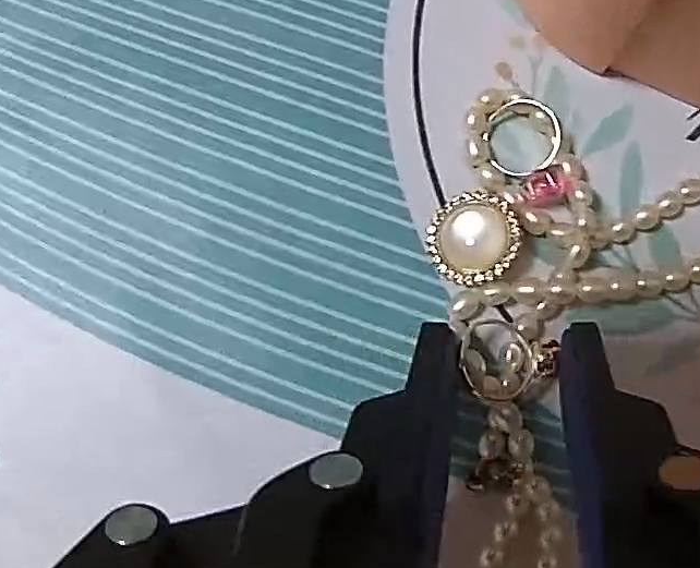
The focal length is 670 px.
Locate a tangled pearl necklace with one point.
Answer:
[643, 245]

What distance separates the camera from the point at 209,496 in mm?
133

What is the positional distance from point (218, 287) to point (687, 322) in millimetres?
100

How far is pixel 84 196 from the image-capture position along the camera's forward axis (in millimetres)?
142

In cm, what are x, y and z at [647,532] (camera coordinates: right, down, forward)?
(3.4, 3.1, 7.2)

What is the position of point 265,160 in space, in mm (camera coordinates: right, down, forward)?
(-18, -26, 141)

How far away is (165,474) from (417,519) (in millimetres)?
73

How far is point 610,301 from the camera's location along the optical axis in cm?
13.4

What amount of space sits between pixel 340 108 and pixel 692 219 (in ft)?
0.27

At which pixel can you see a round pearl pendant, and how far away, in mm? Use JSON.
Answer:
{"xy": [477, 240], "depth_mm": 135}

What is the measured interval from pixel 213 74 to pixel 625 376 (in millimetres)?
111

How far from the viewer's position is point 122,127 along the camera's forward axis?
14.3 cm

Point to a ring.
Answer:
[526,136]

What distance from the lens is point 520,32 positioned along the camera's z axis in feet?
0.47

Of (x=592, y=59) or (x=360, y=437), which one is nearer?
(x=360, y=437)

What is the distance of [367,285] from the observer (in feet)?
0.45

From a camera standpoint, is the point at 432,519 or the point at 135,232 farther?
the point at 135,232

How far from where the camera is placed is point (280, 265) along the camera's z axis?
0.14 meters

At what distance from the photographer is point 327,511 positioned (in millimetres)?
79

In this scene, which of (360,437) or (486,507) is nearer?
(360,437)
